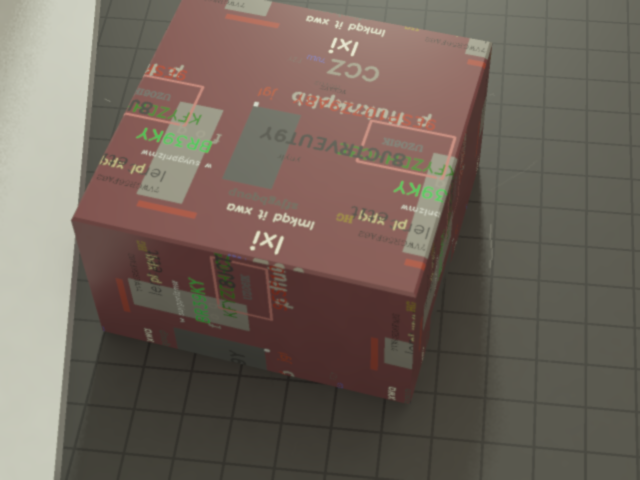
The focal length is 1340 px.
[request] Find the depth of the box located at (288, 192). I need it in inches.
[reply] 14
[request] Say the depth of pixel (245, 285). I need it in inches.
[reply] 14
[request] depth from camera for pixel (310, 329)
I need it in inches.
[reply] 14
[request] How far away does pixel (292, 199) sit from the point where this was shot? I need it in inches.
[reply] 14
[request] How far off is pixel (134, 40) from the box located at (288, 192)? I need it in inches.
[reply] 6
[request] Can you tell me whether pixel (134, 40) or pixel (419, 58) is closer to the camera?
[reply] pixel (419, 58)
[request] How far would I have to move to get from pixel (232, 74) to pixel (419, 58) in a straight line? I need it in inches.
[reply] 2
